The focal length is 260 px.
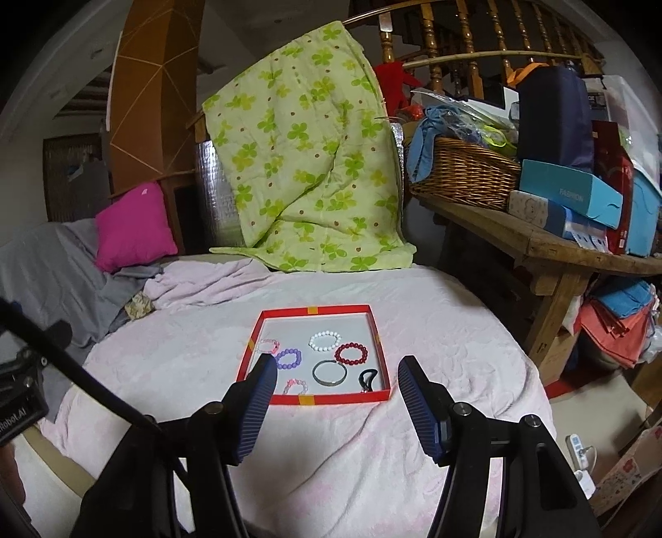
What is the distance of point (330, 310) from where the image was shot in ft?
2.03

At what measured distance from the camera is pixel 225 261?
86.4 centimetres

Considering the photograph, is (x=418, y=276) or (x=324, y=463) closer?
(x=324, y=463)

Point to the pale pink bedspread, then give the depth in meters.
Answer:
(435, 314), 0.626 meters

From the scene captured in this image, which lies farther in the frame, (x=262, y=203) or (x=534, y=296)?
(x=262, y=203)

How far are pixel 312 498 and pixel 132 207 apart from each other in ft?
3.79

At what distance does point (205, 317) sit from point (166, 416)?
0.35m

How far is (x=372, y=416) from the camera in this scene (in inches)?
14.53

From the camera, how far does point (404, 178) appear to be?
1.06m

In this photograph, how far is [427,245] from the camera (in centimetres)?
123.5

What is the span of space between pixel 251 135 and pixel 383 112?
23.51 inches

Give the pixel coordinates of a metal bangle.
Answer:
(329,372)

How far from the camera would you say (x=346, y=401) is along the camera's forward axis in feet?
1.29

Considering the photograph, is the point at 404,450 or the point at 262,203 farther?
the point at 262,203

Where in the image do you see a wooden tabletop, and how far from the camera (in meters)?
(550, 248), 0.389 meters

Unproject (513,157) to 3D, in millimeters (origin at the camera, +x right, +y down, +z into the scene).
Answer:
(632, -479, 644)

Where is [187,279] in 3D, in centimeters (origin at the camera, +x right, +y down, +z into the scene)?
(-52.0, -4.5, 78.3)

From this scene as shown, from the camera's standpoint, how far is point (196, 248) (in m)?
1.15

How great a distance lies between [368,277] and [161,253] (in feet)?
2.68

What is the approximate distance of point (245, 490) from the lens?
26.2cm
